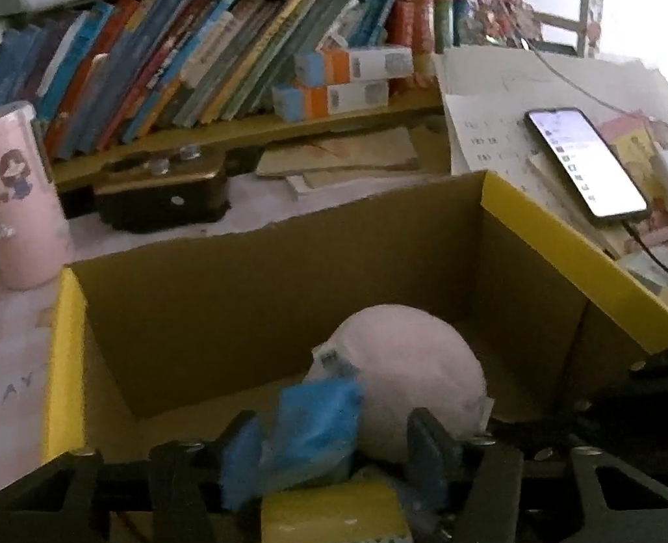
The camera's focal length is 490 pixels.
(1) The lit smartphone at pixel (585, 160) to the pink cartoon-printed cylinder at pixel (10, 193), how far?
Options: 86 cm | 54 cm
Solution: 54 cm
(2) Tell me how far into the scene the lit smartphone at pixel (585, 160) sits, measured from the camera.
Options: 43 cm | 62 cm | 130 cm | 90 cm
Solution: 43 cm
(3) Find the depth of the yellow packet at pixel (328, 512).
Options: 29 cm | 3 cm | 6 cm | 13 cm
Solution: 13 cm
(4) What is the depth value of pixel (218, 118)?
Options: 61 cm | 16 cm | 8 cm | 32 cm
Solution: 61 cm
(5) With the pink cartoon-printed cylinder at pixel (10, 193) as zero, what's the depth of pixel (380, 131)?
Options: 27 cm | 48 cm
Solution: 27 cm
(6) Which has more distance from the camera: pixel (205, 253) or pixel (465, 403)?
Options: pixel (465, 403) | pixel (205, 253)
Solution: pixel (205, 253)
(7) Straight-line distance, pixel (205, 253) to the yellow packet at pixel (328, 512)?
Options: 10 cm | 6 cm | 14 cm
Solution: 14 cm
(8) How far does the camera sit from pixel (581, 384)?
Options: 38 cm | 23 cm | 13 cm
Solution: 23 cm
